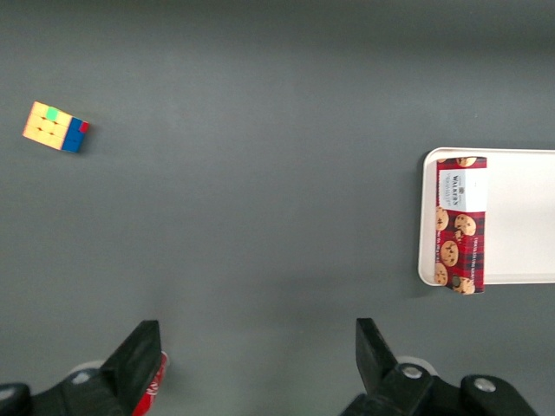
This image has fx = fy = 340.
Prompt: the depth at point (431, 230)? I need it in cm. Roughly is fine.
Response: About 63 centimetres.

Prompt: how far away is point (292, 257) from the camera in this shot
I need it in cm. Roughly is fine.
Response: About 62 centimetres.

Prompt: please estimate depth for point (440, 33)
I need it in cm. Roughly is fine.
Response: About 60 centimetres.

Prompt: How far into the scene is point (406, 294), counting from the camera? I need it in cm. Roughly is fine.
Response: About 64 centimetres.

